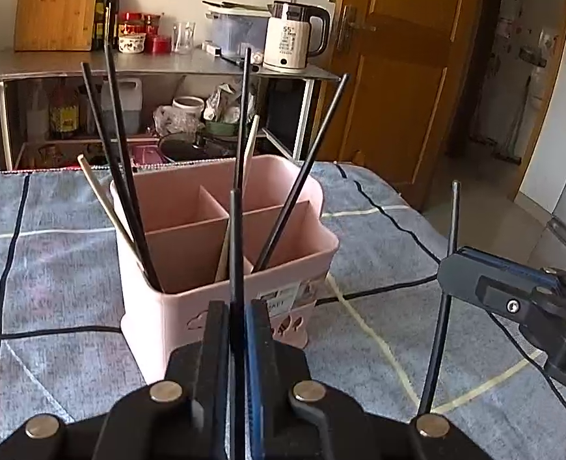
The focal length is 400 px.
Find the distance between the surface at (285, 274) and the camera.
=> ~0.27m.
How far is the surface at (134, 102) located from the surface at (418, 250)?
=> ~1.22m.
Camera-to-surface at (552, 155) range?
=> ~2.31m.
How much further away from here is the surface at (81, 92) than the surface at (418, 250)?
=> ~0.78m.
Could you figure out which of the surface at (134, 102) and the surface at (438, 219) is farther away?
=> The surface at (438, 219).
